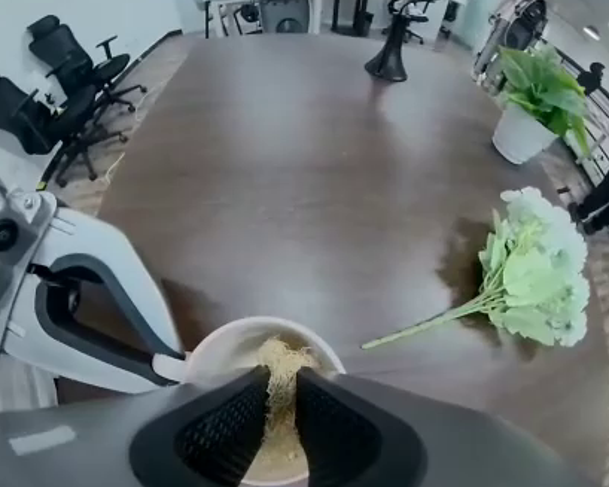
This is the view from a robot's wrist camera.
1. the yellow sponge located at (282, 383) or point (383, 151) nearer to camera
the yellow sponge located at (282, 383)
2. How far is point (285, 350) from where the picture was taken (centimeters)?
about 11 centimeters
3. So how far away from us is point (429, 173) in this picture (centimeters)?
about 29 centimeters
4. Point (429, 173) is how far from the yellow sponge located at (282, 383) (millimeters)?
about 316 millimeters
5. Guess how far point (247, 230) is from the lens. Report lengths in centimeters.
about 23 centimeters
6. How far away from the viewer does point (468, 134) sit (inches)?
about 14 inches
